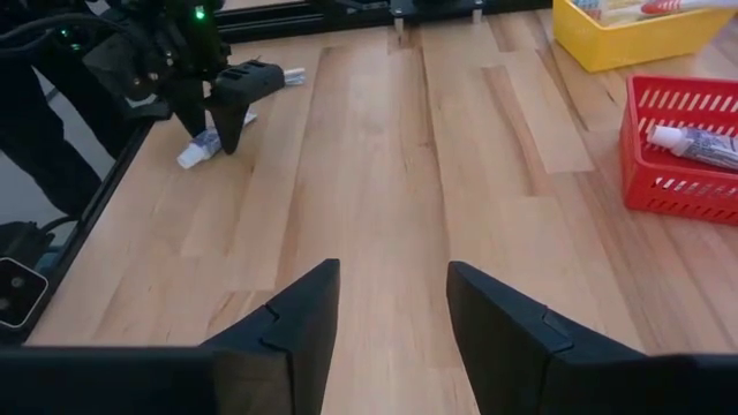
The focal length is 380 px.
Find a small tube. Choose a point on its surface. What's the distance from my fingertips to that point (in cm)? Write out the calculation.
Where the fingertips would meet: pixel (401, 272), depth ≈ 10.9 cm
Small tube: pixel (698, 144), depth ≈ 30.1 cm
Ahead = object depth - fingertip depth = 30.1 - 10.9 = 19.2 cm
Right of the fingertips ≈ 26.0 cm
Down from the fingertips ≈ -7.1 cm
Distance = √(ahead² + right² + down²) = √(19.2² + 26.0² + (-7.1)²) = 33.1 cm
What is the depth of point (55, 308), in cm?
30.3
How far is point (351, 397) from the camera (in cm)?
23.5
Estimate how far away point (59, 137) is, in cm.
44.2
